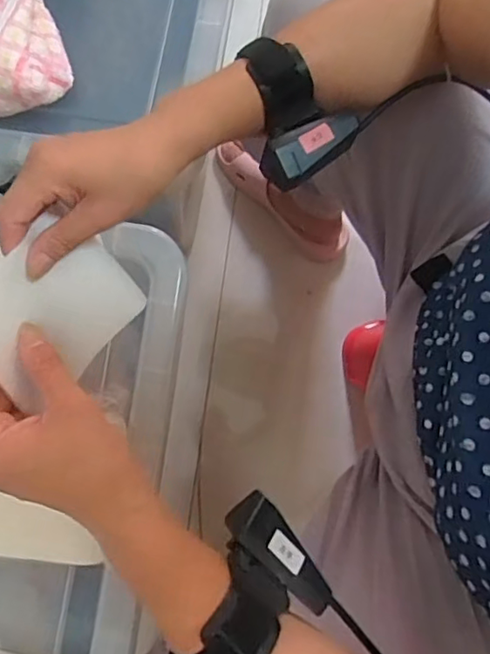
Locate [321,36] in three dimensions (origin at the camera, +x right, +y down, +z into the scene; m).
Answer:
(0.050, -0.187, 0.339)

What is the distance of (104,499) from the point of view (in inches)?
12.53

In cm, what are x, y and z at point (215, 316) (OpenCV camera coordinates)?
(-4.6, -2.1, 86.2)

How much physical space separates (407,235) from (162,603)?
344mm

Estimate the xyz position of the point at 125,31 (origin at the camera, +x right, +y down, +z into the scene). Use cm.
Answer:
(-15.7, -39.1, 68.2)

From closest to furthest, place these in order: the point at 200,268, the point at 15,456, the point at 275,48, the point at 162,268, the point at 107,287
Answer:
the point at 15,456 → the point at 275,48 → the point at 107,287 → the point at 162,268 → the point at 200,268

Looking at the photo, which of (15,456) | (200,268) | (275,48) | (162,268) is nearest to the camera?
(15,456)

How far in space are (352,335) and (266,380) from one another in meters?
0.146

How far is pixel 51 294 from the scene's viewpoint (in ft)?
1.197

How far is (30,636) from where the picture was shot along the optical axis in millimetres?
496

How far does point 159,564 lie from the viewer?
0.324m

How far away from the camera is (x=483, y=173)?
1.526 feet

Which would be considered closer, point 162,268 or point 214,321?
point 162,268

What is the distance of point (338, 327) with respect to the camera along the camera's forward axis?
2.884 feet

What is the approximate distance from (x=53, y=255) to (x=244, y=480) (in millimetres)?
585

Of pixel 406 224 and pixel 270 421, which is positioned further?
pixel 270 421

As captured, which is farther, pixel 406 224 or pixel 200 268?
pixel 200 268

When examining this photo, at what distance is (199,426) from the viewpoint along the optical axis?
85.8 centimetres

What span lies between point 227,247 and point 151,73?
0.910ft

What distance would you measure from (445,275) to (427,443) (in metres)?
0.140

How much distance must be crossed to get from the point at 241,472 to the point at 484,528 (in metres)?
0.542

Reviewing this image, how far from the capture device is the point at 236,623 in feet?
1.098

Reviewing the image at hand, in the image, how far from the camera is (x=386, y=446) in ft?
1.662
